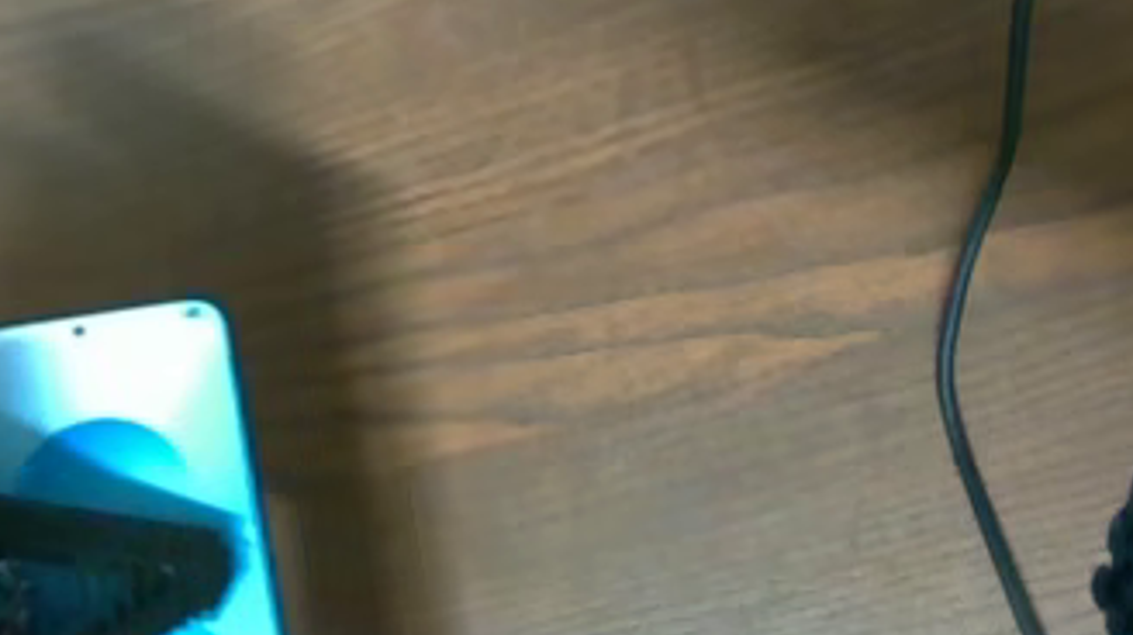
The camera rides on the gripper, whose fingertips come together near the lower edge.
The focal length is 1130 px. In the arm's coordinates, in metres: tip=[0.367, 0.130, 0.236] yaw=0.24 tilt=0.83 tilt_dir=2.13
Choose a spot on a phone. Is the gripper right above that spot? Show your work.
Phone: at (84, 405)
Spot straight below the gripper: (790, 603)
Error right in the picture: about -0.156 m
Error up in the picture: about 0.045 m
Picture right, in the arm's axes = (cos(yaw), sin(yaw)) = (cos(0.24), sin(0.24)) = (0.971, 0.238)
Picture up, in the arm's axes = (-sin(yaw), cos(yaw)) = (-0.238, 0.971)
Move = error right * picture right + error up * picture up = -0.156 * (0.971, 0.238) + 0.045 * (-0.238, 0.971) = (-0.162, 0.007) m
Goal = tip + move = (0.367, 0.130) + (-0.162, 0.007) = (0.205, 0.137) m
Length of the move = sqrt((-0.162)^2 + 0.007^2) = 0.162 m
Lined up (within 0.02 m)? 0.162 >= 0.02, so no
